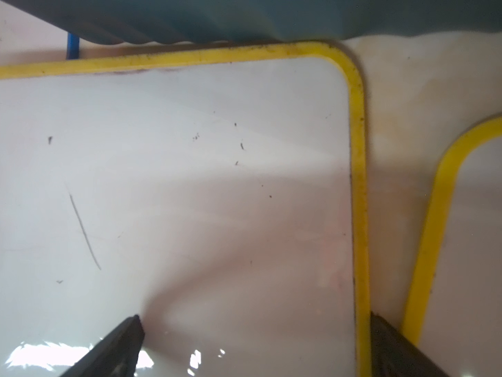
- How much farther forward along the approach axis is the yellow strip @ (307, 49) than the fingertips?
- 4.1 centimeters
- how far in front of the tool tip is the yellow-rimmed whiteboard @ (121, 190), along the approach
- 2.5 centimeters
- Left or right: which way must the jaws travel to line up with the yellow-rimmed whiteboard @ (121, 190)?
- left
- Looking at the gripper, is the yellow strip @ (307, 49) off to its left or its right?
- right
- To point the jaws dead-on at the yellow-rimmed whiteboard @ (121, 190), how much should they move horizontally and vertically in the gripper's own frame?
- left: 5.3 centimeters / up: 4.9 centimeters
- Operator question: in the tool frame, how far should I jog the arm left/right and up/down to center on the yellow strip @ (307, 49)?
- right: 2.2 centimeters / up: 9.7 centimeters
